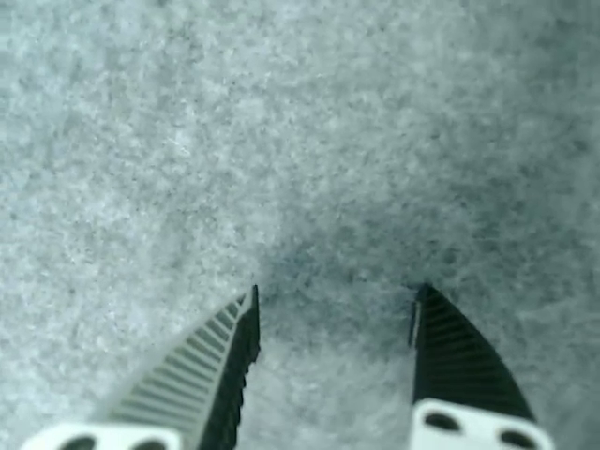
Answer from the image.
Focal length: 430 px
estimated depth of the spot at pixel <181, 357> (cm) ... 9.0
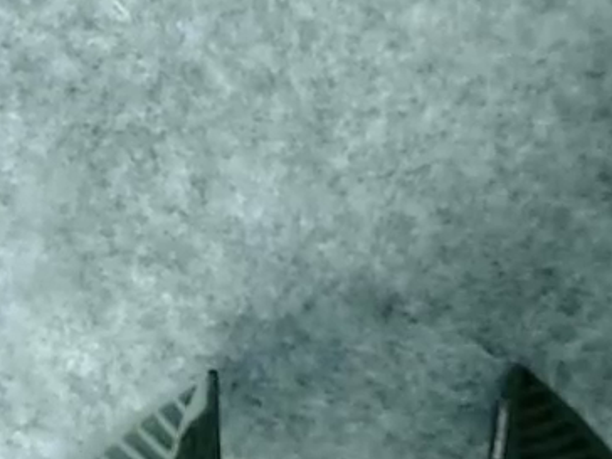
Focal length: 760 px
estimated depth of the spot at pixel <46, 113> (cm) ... 11.3
